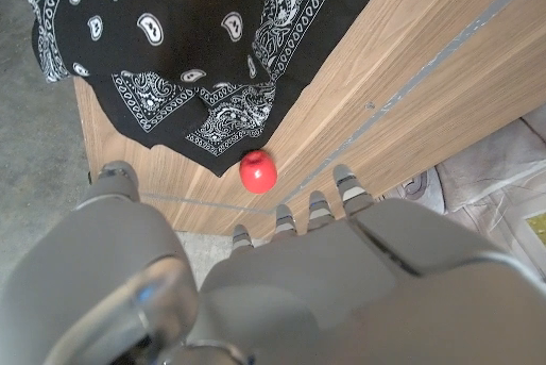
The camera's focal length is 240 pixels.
Prompt: In OpenGL-style texture coordinates with v = 0 at the bottom of the image, which has the greater v, the red ball or the bandana?
1: the bandana
2: the red ball
Response: 1

Prompt: In a depth visualization where nearer surfaces are drawn brighter, which would appear brighter, the red ball or the bandana?
1: the bandana
2: the red ball
Response: 1

